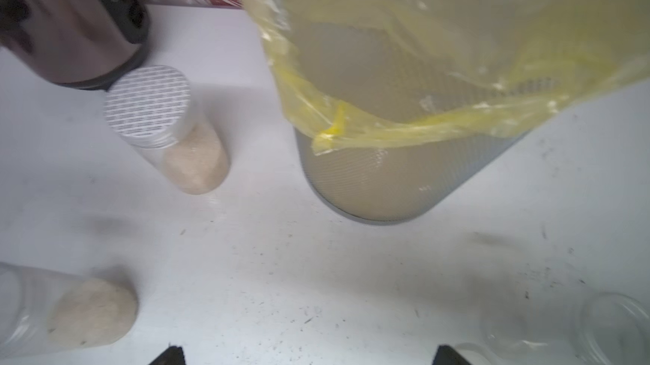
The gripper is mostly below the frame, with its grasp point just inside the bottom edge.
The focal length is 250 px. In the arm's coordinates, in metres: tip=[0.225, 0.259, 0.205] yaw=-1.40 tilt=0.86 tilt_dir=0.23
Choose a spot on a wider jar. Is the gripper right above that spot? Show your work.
Wider jar: pixel (151, 110)
Spot straight below the gripper: (321, 338)
Offset right in the picture ≈ -0.157 m
Offset up in the picture ≈ 0.185 m
Picture right, in the arm's axes = (cos(yaw), sin(yaw)) = (cos(-1.40), sin(-1.40)) = (0.170, -0.985)
Picture up, in the arm's axes = (-sin(yaw), cos(yaw)) = (0.985, 0.170)
Move = offset right · picture right + offset up · picture up = -0.157 · (0.170, -0.985) + 0.185 · (0.985, 0.170) = (0.156, 0.186) m
Target = tip + move = (0.225, 0.259) + (0.156, 0.186) = (0.381, 0.445) m
Length of the move = √(0.156² + 0.186²) = 0.243 m
Lined up (within 0.02 m)? 0.243 ≥ 0.02, so no
